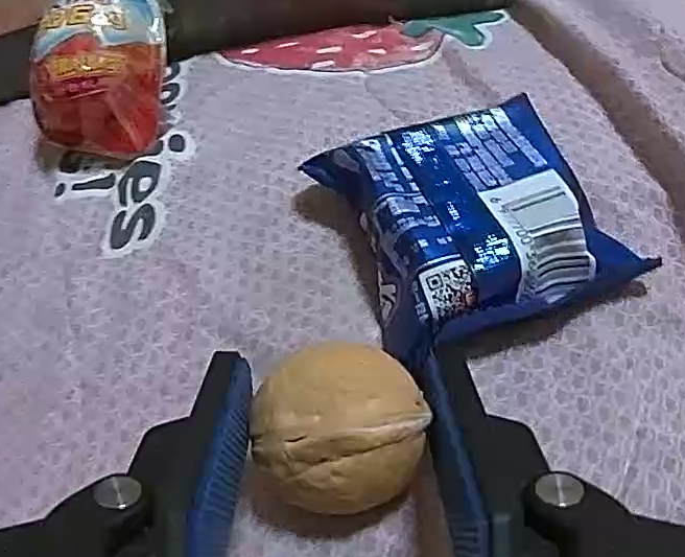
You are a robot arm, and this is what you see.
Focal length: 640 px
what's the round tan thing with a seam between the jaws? A walnut in its shell
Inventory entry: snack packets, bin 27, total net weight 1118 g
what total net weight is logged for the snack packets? 1118 g
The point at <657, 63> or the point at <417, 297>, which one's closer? point at <417, 297>
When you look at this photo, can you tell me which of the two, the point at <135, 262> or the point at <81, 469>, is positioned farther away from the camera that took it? point at <135, 262>
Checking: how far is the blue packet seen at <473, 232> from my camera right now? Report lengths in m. 0.140
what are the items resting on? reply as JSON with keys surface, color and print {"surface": "patterned fabric", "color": "pale pink", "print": "strawberry and dark lettering"}
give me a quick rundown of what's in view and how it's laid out The gripper jaws are at the bottom, on either side of a single item. Behind it to the right is a shiny blue packet with a barcode and QR code, and a red package sits at the top left.
